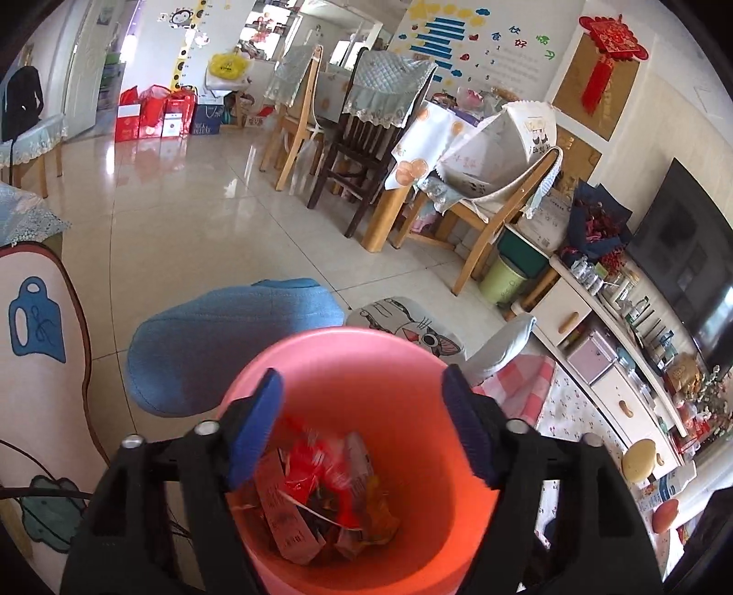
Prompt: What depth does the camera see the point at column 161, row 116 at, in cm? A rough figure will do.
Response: 155 cm

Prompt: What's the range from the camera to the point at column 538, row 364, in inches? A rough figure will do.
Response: 16 in

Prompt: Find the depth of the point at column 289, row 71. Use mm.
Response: 1148 mm

